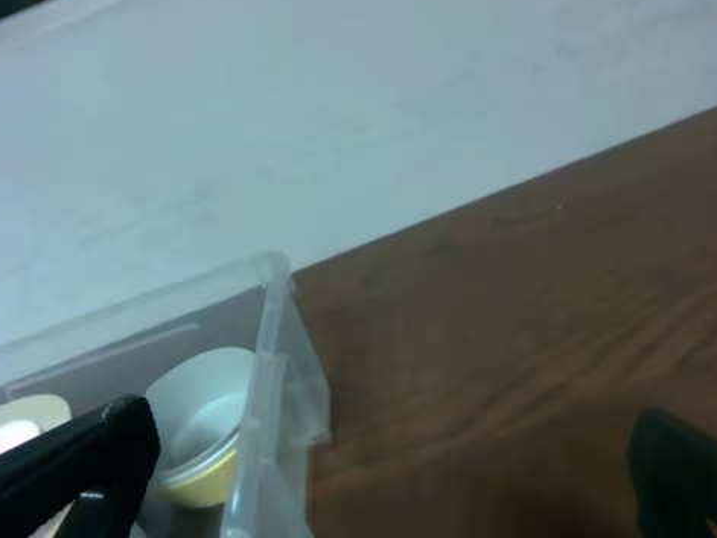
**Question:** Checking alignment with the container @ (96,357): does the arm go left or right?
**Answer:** Left.

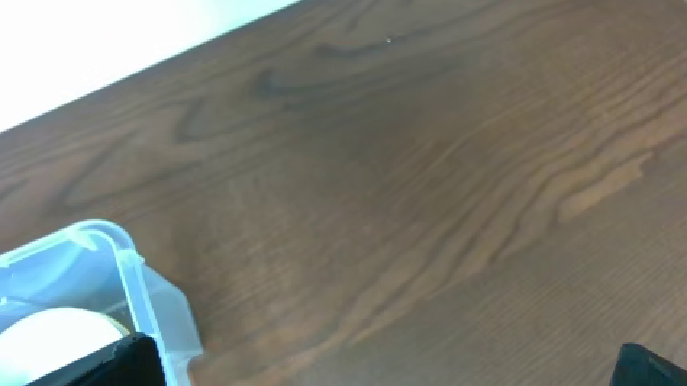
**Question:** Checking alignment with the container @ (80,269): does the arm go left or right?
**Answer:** Left.

